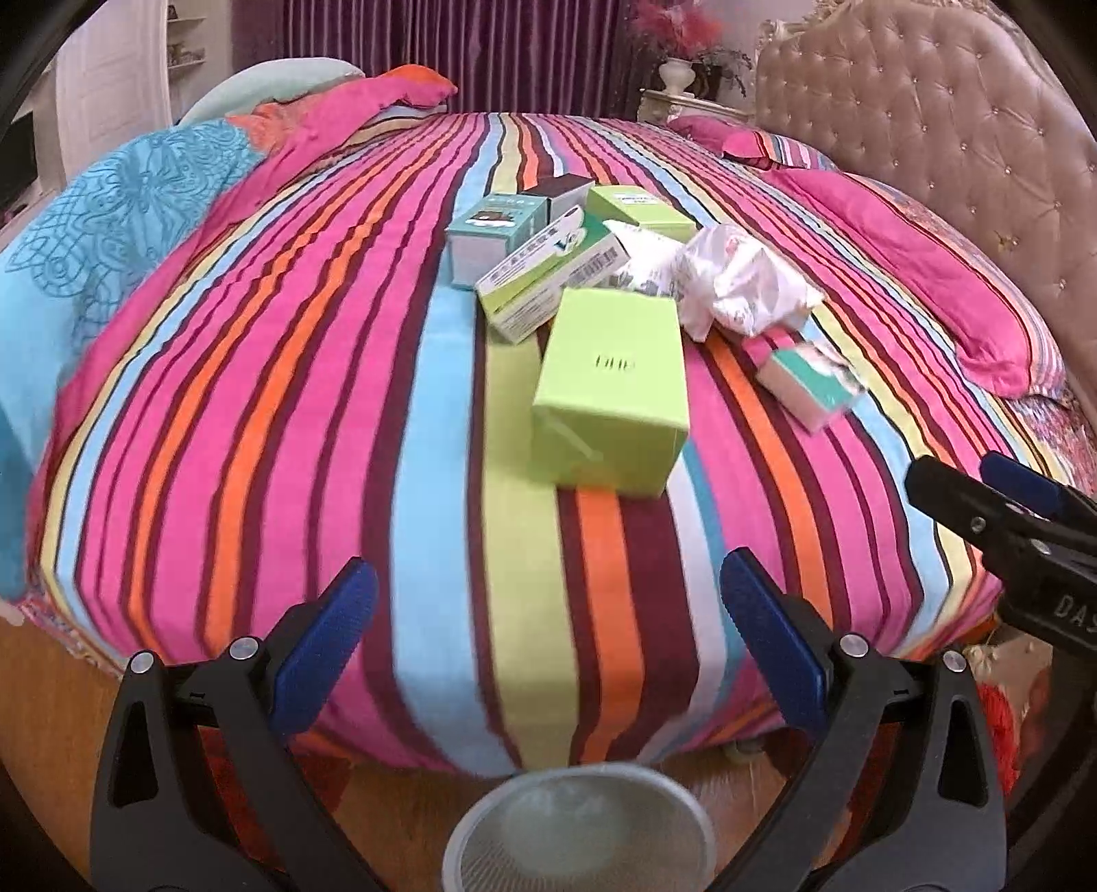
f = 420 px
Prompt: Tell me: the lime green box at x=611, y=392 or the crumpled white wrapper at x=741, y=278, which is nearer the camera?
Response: The lime green box, by the look of it.

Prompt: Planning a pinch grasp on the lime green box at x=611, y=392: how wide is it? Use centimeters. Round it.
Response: Just about 5 cm.

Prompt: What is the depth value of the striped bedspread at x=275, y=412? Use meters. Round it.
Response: Depth: 0.20 m.

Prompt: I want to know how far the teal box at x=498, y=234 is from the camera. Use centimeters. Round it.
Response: Somewhere near 24 cm.

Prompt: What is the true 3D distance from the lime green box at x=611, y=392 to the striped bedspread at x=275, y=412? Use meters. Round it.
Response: It comes to 0.18 m.

